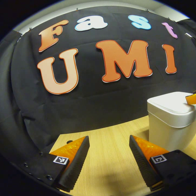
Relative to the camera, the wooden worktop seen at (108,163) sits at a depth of 30 cm.
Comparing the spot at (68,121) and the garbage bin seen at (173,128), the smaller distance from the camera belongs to the garbage bin seen at (173,128).
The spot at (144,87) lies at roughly 53 cm from the camera.
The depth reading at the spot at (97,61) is 49 cm.
